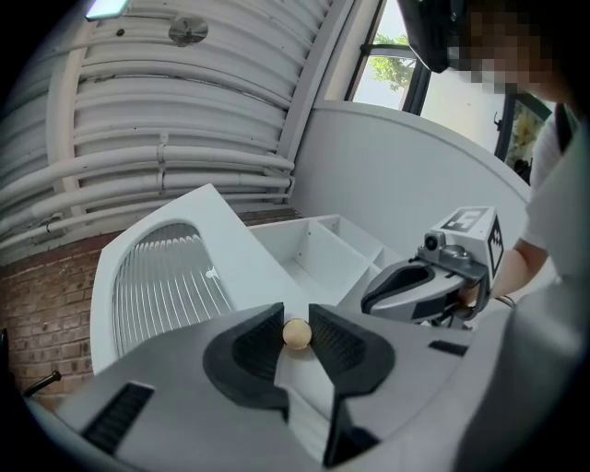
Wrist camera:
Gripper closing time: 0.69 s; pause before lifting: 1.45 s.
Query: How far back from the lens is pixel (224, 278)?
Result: 13.5 cm
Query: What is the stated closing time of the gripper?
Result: 0.69 s.
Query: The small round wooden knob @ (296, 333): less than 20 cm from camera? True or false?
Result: True
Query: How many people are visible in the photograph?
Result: One person.
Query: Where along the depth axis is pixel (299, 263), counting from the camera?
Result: 71.8 cm
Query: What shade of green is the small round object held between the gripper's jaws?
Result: It is not green; it is light tan.
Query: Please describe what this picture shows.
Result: A fisheye view shows a gripper with black jaws holding a small round tan object in front of white furniture, with a person using a second hand-held gripper on the right, beneath a white corrugated ceiling with pipes and beside a brick wall.
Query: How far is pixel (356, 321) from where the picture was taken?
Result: 7.3 cm
